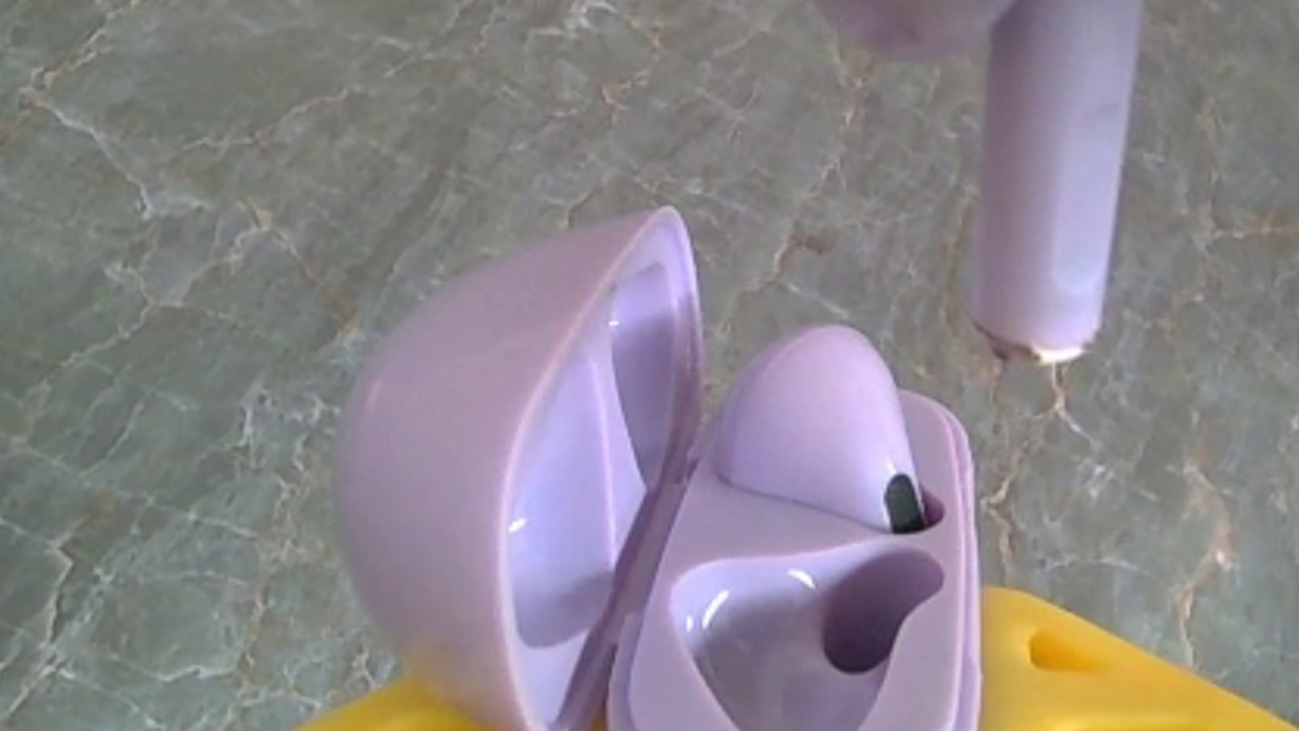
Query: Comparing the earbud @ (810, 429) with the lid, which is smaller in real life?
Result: the earbud
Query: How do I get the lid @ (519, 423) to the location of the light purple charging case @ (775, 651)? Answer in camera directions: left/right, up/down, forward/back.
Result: right 13 millimetres, down 15 millimetres, forward 10 millimetres
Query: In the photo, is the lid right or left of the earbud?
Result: left
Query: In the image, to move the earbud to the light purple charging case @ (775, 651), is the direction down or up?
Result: down
